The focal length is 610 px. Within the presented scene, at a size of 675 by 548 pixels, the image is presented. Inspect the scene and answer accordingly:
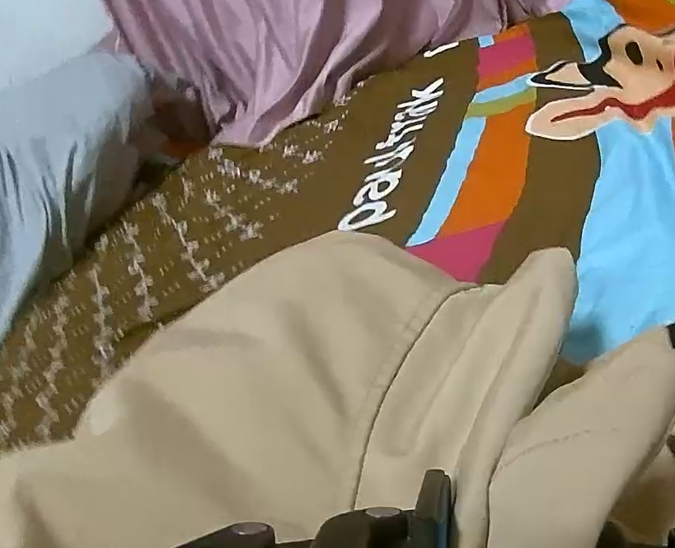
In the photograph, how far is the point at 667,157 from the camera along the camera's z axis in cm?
39.6

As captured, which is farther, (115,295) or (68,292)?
(68,292)

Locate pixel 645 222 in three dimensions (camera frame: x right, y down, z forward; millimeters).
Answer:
(187, -35, 346)

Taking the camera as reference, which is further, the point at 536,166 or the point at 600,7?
the point at 600,7

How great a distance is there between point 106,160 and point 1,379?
0.476 meters

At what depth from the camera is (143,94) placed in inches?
48.45

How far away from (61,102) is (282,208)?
691 millimetres

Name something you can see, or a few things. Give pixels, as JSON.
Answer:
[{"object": "beige garment", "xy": [267, 396]}]

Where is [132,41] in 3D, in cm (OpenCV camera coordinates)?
(-55.1, -59.8, 145.9)

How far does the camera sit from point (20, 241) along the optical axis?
0.974m

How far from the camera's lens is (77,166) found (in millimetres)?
1039

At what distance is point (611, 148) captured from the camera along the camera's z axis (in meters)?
0.464

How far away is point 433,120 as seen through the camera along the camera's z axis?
73.8 centimetres

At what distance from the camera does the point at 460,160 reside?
1.980ft

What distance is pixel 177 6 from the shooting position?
130.0 cm

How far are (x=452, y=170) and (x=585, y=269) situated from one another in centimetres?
26.8

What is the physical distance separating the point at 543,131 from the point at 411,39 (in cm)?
71.6

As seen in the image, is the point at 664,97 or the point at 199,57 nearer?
the point at 664,97
